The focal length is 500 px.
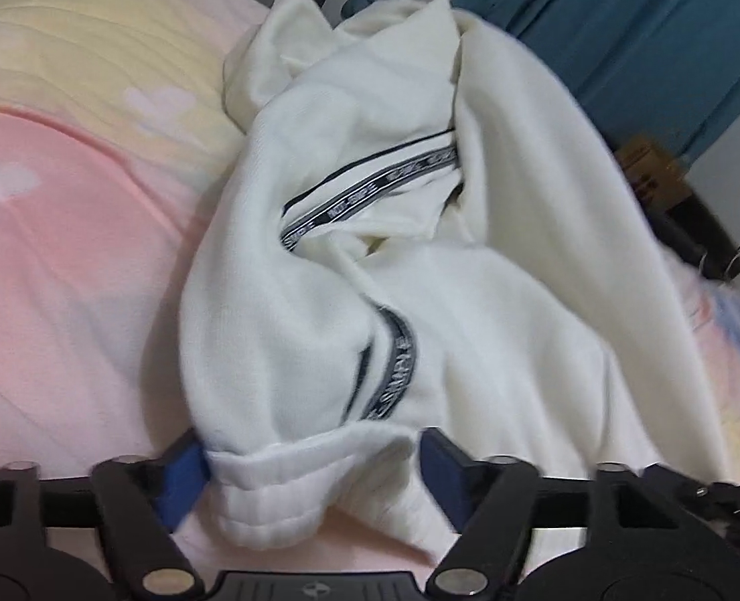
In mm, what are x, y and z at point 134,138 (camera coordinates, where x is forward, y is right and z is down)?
(275, -145, -103)

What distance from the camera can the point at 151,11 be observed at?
1.209 feet

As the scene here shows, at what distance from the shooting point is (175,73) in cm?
33.8

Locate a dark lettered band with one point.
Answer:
(390,369)

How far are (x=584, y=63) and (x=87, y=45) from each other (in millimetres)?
1962

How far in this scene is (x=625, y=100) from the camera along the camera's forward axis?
1.820 metres

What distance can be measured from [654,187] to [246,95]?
6.474ft

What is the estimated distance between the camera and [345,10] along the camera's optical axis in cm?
139.6

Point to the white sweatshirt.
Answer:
(379, 266)

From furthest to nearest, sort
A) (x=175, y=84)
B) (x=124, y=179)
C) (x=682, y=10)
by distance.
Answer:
1. (x=682, y=10)
2. (x=175, y=84)
3. (x=124, y=179)

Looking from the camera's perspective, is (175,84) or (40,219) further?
(175,84)

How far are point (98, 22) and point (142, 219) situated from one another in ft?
0.744

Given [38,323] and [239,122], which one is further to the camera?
[239,122]

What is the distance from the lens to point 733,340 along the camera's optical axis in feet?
2.899

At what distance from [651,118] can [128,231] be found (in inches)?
90.77

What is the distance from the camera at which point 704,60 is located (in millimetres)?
1641

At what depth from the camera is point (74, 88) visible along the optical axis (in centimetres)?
26.8

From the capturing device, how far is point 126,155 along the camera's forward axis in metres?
0.260

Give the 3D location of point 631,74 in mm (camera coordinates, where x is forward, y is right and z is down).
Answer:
(1726, 1115, -939)
